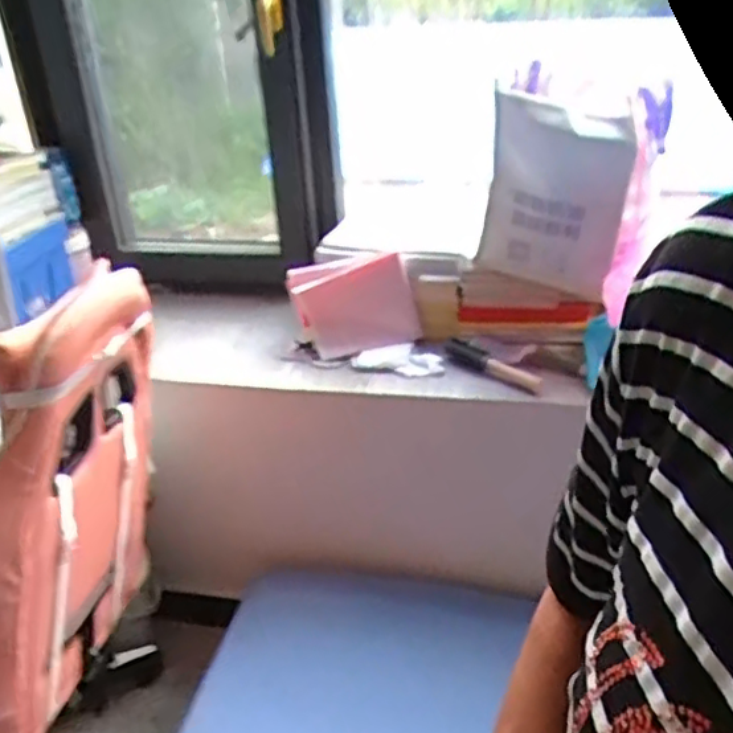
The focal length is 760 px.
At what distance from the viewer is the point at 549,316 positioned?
160.6cm

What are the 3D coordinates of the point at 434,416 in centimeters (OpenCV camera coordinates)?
(15.5, 11.3, 173.8)

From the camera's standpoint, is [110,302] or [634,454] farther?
[110,302]

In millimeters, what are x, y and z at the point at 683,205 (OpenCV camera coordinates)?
(651, -330, 1562)

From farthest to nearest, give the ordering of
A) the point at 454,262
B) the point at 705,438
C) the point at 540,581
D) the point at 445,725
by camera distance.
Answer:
the point at 540,581
the point at 454,262
the point at 445,725
the point at 705,438

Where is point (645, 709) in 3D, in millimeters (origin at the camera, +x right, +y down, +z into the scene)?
(81, 99, 221)

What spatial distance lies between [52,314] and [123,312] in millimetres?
110

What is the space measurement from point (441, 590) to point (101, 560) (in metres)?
0.772

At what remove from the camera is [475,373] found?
1483 mm

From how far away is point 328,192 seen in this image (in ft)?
6.568

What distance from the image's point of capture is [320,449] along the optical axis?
5.329 ft

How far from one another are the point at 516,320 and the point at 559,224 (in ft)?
0.831

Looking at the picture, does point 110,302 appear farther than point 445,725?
No

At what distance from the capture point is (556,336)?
61.59 inches

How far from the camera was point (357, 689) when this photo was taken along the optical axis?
1.454 metres

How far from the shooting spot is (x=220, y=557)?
162.9 centimetres

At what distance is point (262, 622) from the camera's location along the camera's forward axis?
1.495 meters

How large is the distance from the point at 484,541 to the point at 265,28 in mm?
1311

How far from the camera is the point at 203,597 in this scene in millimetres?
1710

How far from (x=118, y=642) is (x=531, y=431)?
101.5 centimetres

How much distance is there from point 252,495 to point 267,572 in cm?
20.3

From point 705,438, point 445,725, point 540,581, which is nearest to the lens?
point 705,438

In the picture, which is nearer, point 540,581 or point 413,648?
point 413,648
